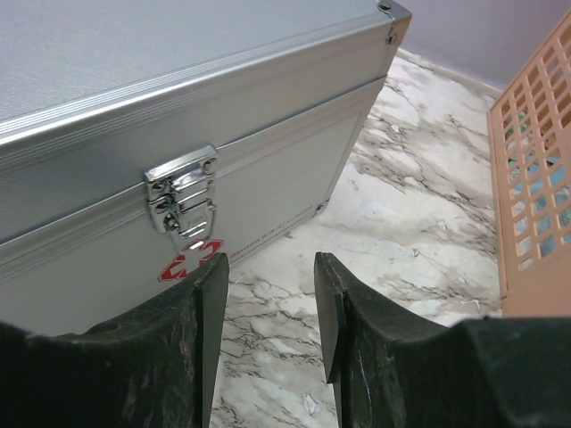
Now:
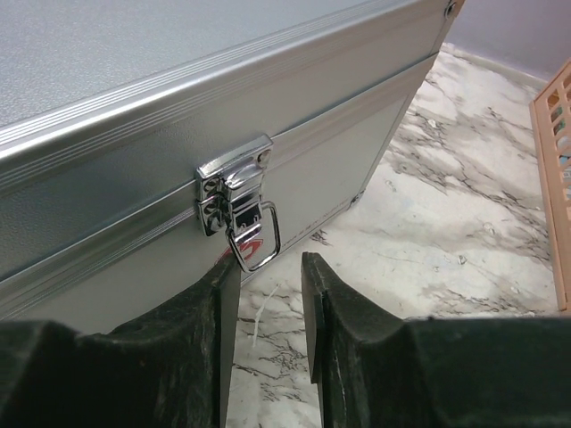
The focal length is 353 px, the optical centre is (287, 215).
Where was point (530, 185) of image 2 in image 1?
[482, 186]
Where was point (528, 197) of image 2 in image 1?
[480, 197]
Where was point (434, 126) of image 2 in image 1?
[396, 130]
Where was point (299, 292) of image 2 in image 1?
[263, 280]
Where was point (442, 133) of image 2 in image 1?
[403, 137]
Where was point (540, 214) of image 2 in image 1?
[489, 212]
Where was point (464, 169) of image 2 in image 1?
[422, 171]
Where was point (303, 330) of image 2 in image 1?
[266, 315]
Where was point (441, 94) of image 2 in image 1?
[405, 101]
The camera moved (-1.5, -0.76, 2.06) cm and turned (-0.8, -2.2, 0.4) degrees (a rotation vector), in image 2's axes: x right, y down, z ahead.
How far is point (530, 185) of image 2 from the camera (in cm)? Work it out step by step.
Same point in image 1: (482, 186)
Lens distortion: small
Without the rotation = (482, 186) rotated by (0.8, 2.2, -0.4) degrees = (500, 179)
Disparity in x = 500 - 530 = -30 px
Pixels from centre = 500 - 287 = 213 px
Depth = (focal length * move right - pixels from centre * move ahead) / disparity = (353 * (-1.5) - 213 * 2.06) / (-30) = (-529.5 - 438.78) / (-30) = -968.28 / (-30) = 32.3 cm
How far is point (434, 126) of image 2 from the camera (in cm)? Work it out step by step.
Same point in image 1: (396, 130)
Lens distortion: small
Without the rotation = (396, 130) rotated by (0.8, 2.2, -0.4) degrees = (411, 123)
Disparity in x = 411 - 434 = -23 px
Pixels from centre = 411 - 287 = 124 px
Depth = (focal length * move right - pixels from centre * move ahead) / disparity = (353 * (-1.5) - 124 * 2.06) / (-23) = (-529.5 - 255.44) / (-23) = -784.94 / (-23) = 34.1 cm
